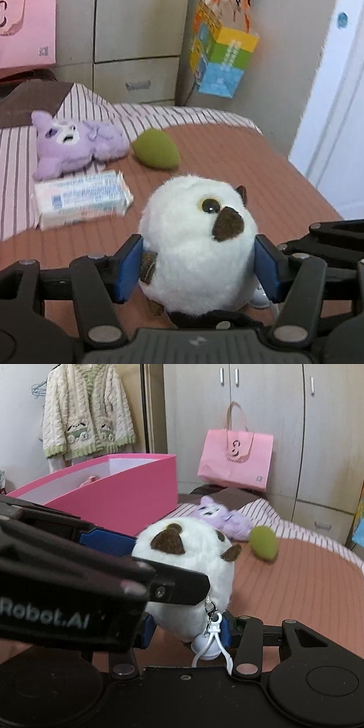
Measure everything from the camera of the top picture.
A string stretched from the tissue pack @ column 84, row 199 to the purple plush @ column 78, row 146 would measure three inches.
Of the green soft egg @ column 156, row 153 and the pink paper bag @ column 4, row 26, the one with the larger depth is the pink paper bag.
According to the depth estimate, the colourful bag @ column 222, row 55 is twenty-nine inches from the camera.
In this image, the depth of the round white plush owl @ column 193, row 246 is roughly five inches.
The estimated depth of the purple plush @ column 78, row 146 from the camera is twelve inches.
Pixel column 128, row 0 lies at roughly thirty-six inches from the camera.
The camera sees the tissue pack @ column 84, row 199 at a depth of ten inches.
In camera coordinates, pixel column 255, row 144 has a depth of sixteen inches.
